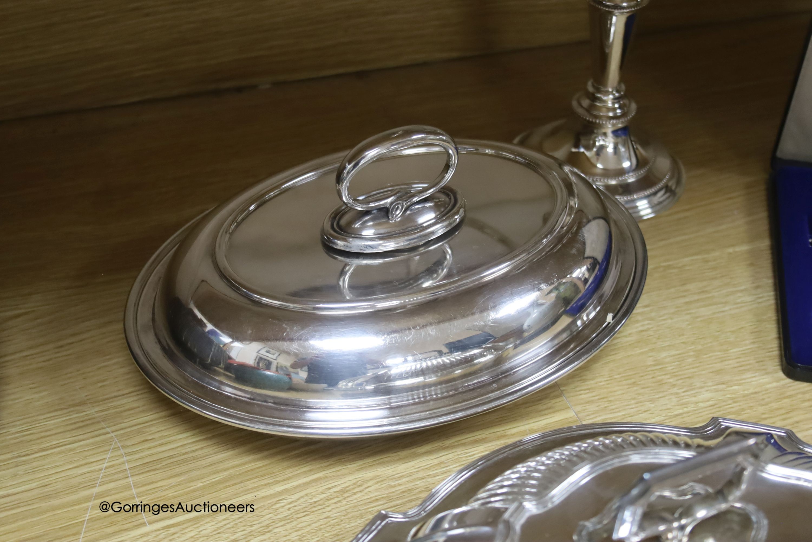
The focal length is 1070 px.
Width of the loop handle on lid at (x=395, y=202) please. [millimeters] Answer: 80 millimeters.
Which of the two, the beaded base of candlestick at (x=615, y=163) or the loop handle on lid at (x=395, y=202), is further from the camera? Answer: The beaded base of candlestick.
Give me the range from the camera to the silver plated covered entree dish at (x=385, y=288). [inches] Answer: 20.4 inches.
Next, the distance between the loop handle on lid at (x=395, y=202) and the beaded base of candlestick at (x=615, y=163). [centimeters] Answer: 19.4 centimeters.
